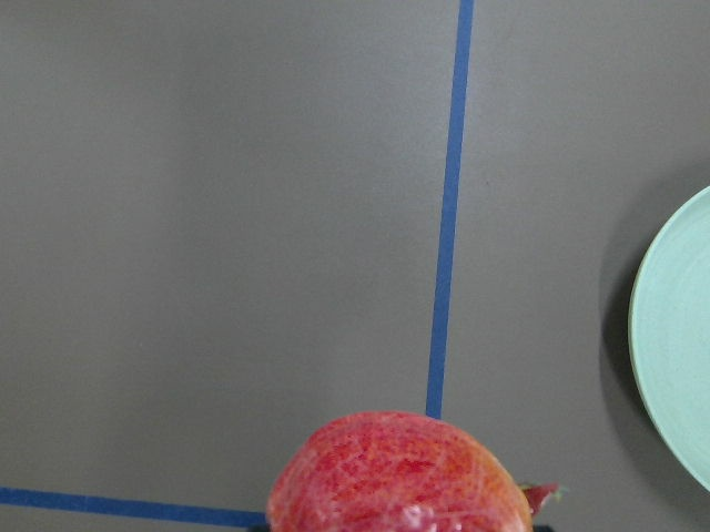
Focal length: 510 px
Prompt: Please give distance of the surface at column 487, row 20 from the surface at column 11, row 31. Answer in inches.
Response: 13.7 inches.

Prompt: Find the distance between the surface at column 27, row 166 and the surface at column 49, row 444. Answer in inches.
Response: 7.4 inches.

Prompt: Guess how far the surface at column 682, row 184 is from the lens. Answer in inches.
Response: 14.2 inches.

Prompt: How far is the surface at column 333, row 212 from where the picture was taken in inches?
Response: 13.9 inches.

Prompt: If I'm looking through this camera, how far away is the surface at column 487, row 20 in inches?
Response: 14.9 inches.

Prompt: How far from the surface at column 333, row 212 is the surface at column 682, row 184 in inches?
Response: 9.7 inches.

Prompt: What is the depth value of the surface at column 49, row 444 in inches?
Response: 12.8 inches.

